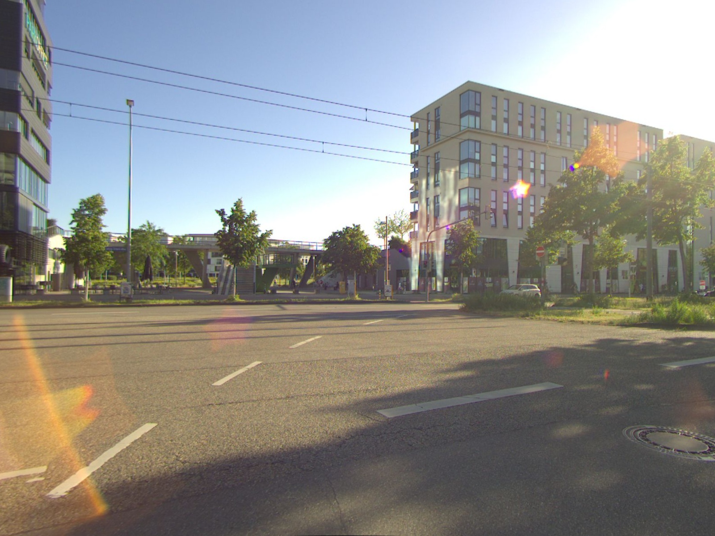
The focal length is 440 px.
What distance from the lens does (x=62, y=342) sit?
8231mm

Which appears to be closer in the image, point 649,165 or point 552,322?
point 552,322

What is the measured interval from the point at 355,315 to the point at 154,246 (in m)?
49.6

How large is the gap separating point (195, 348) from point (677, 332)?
39.3 ft

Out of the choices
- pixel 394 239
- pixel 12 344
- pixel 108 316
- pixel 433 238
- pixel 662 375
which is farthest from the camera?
pixel 394 239

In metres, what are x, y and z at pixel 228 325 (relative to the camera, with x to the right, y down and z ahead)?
(-3.29, 1.42, 11.12)

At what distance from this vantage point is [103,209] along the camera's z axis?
25.3 meters

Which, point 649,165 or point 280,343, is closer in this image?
point 280,343

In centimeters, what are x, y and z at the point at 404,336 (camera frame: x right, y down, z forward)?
(106, 147, 987)

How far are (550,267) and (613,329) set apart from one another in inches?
2067

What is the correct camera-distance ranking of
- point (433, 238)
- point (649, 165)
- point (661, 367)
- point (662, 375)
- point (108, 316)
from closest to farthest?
point (662, 375) → point (661, 367) → point (108, 316) → point (649, 165) → point (433, 238)

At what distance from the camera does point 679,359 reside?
7794mm

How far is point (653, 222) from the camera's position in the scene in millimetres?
30617

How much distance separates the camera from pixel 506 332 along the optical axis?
35.9ft

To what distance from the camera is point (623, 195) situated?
2636 centimetres

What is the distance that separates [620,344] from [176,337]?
370 inches

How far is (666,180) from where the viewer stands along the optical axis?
2946cm

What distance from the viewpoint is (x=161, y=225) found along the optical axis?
55.6 m

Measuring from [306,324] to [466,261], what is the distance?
27920mm

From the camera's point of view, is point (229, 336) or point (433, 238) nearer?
point (229, 336)

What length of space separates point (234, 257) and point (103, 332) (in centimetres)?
1821

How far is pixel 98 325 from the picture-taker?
11.0 metres

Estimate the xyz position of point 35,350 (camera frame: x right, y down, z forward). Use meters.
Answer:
(-5.53, 1.37, 7.43)
